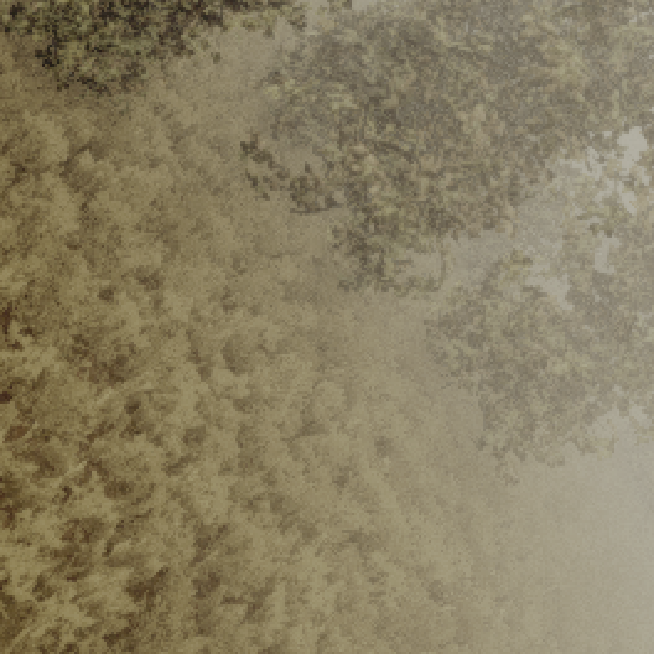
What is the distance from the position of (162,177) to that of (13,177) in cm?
217

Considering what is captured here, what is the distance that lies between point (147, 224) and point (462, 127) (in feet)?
12.6

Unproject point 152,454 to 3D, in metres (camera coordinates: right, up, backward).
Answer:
(-1.47, -1.01, -7.35)

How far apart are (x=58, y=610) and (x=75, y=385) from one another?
63.1 inches

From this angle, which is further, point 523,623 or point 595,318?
point 523,623

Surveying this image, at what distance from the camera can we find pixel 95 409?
291 inches

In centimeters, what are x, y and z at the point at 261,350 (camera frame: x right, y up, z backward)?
(-78, -20, -1013)

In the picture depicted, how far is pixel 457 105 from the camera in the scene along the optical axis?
946 centimetres

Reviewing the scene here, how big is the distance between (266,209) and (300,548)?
479 cm

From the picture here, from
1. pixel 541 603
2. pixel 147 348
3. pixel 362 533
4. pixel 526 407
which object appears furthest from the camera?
pixel 541 603

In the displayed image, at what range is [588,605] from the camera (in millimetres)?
16266

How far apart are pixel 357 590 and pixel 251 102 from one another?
759 cm

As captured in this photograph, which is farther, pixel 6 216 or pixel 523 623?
pixel 523 623

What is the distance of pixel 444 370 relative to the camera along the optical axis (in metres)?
14.9

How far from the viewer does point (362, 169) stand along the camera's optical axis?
31.3ft

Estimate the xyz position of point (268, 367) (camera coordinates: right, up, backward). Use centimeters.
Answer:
(-65, -39, -970)

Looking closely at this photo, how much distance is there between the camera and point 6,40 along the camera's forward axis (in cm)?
766

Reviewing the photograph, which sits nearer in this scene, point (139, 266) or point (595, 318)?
point (139, 266)

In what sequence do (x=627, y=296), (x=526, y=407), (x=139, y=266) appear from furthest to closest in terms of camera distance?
(x=526, y=407)
(x=627, y=296)
(x=139, y=266)

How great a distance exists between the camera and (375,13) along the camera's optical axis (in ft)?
37.9

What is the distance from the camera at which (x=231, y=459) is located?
29.4 feet

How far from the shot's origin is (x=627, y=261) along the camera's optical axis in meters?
11.7

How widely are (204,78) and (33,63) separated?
3360mm
